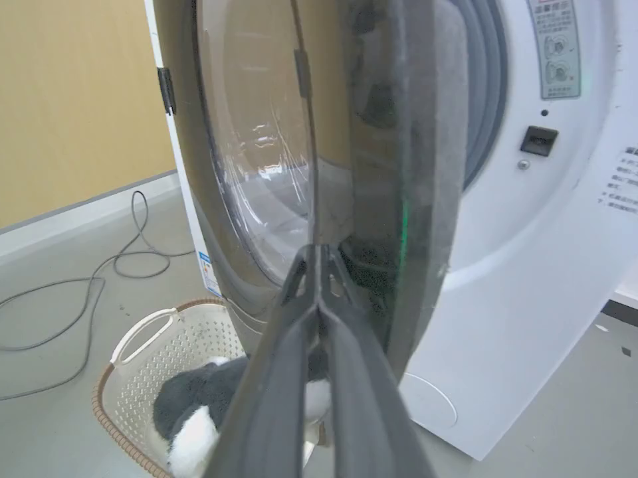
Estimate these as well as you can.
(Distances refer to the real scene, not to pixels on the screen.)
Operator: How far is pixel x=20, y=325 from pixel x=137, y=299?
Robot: 24.3 centimeters.
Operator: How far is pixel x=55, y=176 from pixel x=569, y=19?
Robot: 114.6 centimeters.
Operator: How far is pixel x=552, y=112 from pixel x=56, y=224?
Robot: 119.7 centimeters.
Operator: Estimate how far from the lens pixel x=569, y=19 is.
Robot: 22.1 centimeters.
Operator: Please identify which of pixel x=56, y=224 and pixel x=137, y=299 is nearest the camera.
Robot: Pixel x=137, y=299.
